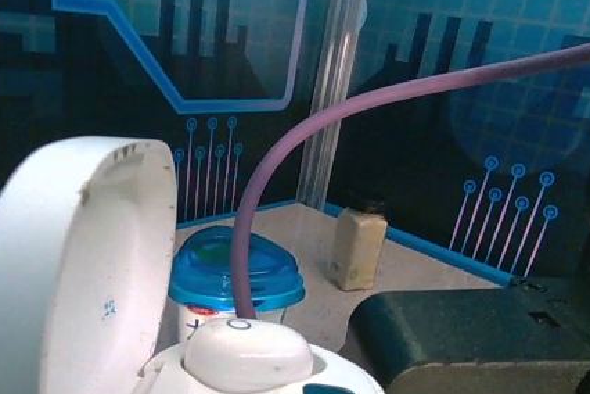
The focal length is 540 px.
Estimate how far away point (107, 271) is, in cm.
8.1
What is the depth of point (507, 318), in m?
0.139
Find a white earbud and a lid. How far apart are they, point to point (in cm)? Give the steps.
White earbud: pixel (233, 355), depth ≈ 7.9 cm
Lid: pixel (58, 246), depth ≈ 4.7 cm
Gap across the image ≈ 2.0 cm
Depth gap = 7.9 − 4.7 = 3.2 cm
Straight-line distance = √(gap across the image² + depth gap²) = √(2.0² + 3.2²) = 3.8 cm
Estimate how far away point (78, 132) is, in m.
0.595
